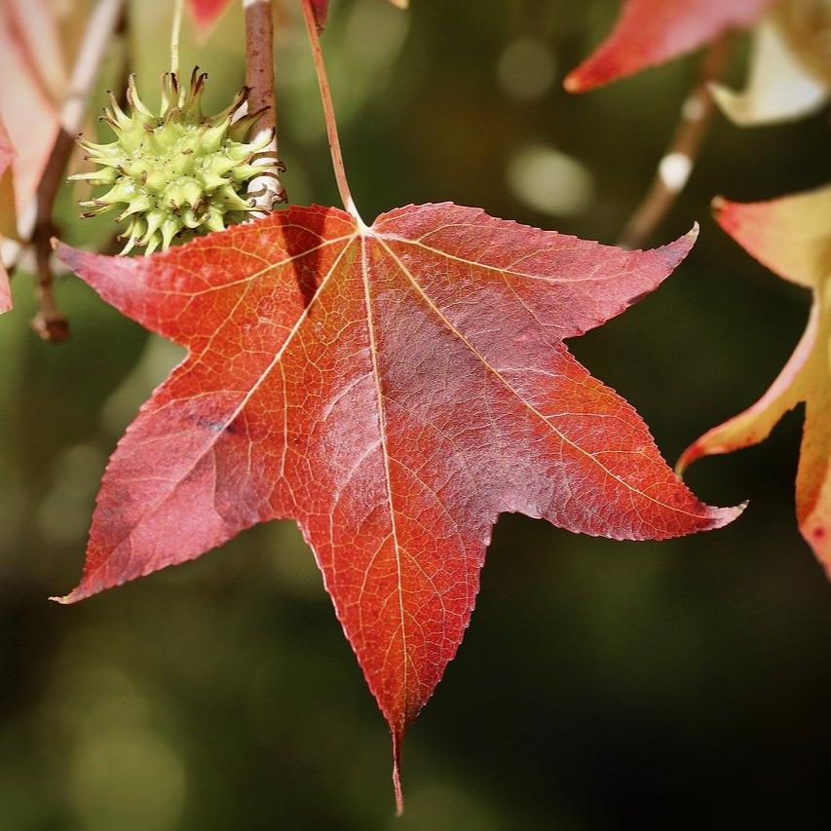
Please work out how wide the spiky green seed pod at x=173, y=166 is. In centimeters, please.
3.3 cm
